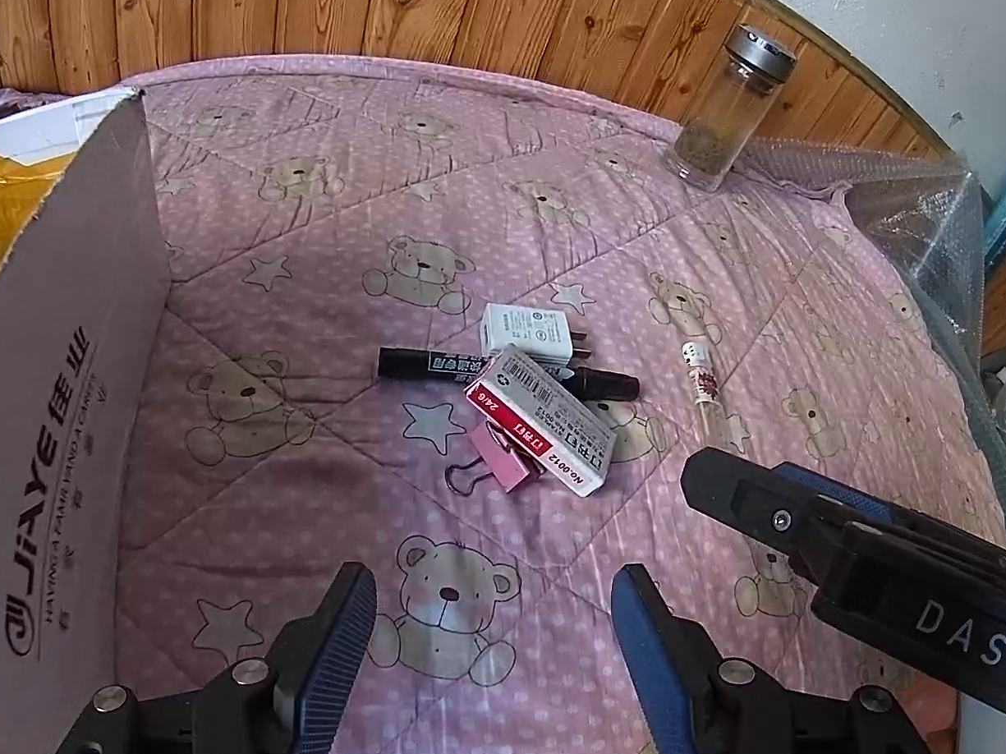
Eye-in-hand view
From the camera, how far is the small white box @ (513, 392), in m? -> about 0.208 m
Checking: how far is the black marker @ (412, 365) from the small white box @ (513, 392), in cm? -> about 5.4 cm
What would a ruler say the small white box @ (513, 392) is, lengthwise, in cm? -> about 6.9 cm
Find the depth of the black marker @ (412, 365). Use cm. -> about 23.2 cm
